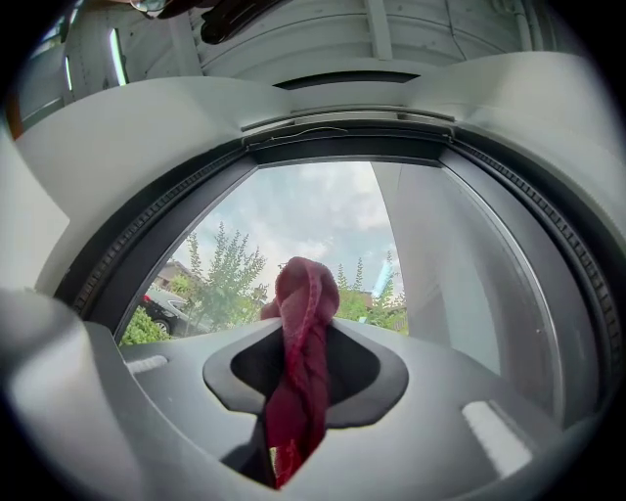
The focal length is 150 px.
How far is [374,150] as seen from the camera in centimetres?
38.2

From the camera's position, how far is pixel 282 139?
38.7 cm

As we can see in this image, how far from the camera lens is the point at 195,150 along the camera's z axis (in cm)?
29.1

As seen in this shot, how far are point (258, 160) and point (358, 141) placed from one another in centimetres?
34.9

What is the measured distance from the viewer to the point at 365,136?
345 mm

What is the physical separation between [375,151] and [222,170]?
0.452m

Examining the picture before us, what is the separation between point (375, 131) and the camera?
0.324 meters

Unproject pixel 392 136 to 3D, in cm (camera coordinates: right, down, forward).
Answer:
(22.0, -30.3, 31.9)

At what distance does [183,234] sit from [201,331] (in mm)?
3526

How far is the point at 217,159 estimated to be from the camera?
336mm

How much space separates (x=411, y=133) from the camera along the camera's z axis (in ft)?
0.993

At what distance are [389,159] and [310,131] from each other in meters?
0.266

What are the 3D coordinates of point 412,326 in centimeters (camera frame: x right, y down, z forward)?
(55.4, 44.1, 67.2)

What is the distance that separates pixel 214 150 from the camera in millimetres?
344

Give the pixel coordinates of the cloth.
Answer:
(301, 362)

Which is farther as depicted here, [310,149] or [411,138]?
[310,149]

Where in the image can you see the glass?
[322, 235]

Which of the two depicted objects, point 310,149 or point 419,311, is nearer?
point 310,149

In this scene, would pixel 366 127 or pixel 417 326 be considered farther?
pixel 417 326
